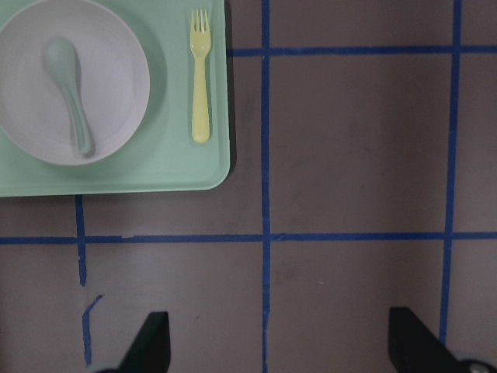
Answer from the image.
How far sideways must you move the gripper to be aligned with the plate at (x=114, y=75)?

Left 18.0 cm

my fingertips and the grey-green spoon: how far apart?

42.8 cm

how far do the fingers have to go forward to get to the plate at (x=114, y=75)

29.7 cm

Determine the vertical component, in the gripper camera image, of the plate at (x=114, y=75)'s offset from the gripper's pointing line.

Up 16.5 cm

